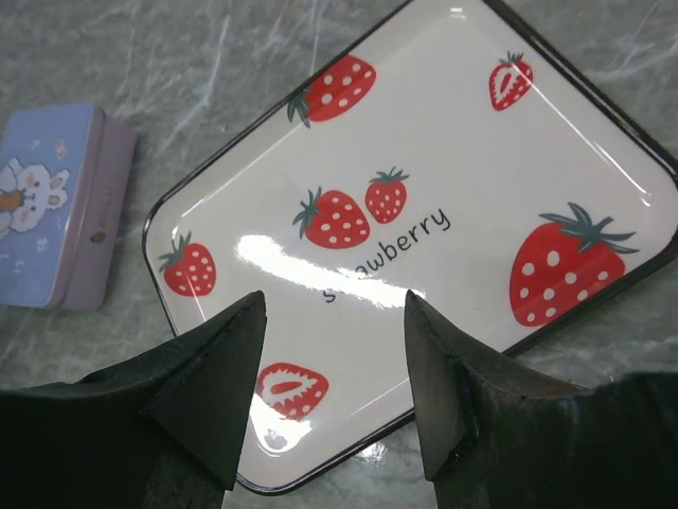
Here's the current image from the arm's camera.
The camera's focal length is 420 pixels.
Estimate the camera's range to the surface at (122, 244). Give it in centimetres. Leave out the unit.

40.3

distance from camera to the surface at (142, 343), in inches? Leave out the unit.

14.5

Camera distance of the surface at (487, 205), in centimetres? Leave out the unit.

28.8

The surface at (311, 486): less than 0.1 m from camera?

nope

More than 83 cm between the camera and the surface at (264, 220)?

nope

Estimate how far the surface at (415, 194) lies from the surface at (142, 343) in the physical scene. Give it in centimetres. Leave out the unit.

27.0

